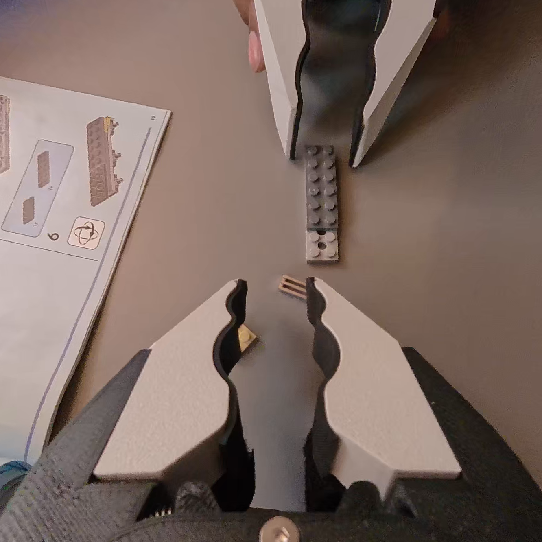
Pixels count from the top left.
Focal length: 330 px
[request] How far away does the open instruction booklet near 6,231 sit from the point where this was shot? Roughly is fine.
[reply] I'd say 18 cm.
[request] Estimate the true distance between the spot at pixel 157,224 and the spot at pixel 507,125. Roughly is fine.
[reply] About 20 cm apart.
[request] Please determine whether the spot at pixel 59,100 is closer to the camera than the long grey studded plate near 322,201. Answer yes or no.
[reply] no
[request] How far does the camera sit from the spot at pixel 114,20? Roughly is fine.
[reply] Its depth is about 23 cm.
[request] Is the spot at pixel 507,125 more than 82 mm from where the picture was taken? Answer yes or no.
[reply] yes
